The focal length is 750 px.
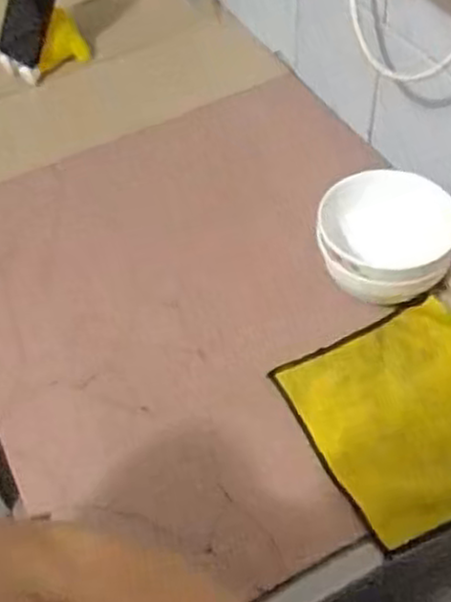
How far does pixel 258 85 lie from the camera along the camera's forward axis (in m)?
0.896

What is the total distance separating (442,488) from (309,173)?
0.334 meters

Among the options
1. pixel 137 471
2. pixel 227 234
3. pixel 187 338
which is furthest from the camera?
pixel 227 234

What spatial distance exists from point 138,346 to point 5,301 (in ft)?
0.491

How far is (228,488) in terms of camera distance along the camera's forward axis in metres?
0.566

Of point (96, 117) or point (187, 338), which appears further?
point (96, 117)

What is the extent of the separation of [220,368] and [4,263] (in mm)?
260

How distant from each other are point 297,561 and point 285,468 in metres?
0.069

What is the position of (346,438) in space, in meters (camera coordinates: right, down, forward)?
(0.094, 0.107, 0.596)

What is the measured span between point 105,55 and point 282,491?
0.644 m

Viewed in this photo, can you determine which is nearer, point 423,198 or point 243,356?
point 243,356

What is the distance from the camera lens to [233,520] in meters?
0.551

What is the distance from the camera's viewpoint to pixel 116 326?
673 millimetres

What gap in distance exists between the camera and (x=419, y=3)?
65.6 cm

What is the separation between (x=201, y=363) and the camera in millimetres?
639

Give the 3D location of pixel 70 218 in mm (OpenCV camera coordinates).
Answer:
(-161, -86, 770)

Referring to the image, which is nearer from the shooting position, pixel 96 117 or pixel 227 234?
pixel 227 234

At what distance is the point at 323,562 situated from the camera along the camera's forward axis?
539 mm

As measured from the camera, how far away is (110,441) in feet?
1.996

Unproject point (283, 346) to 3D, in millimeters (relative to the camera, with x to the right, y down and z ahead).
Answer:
(49, 38, 638)

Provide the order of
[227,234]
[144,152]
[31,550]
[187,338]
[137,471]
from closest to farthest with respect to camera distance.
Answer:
[31,550], [137,471], [187,338], [227,234], [144,152]

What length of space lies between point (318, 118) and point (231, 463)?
42.1 centimetres

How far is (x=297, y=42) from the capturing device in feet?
2.860
